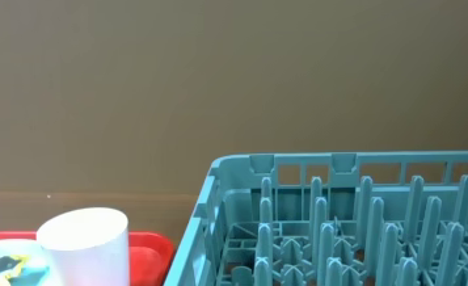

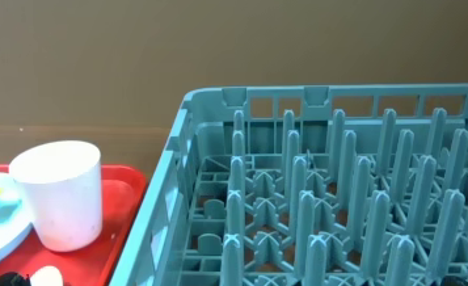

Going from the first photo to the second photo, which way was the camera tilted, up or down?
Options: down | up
down
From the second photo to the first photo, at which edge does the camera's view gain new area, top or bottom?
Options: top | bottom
top
